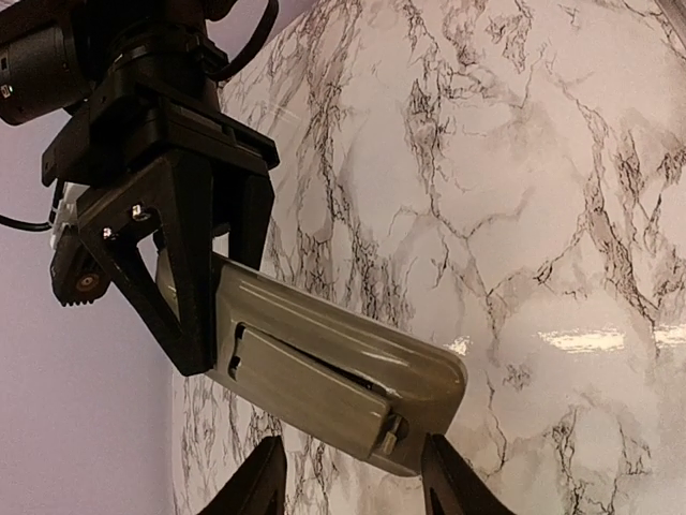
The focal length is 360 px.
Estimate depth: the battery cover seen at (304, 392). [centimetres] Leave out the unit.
11
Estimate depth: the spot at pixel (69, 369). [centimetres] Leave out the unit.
46
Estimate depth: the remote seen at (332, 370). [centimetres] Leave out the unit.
11
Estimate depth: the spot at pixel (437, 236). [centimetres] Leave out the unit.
24
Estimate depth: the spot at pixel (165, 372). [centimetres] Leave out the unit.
58
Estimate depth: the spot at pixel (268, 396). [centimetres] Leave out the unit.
12
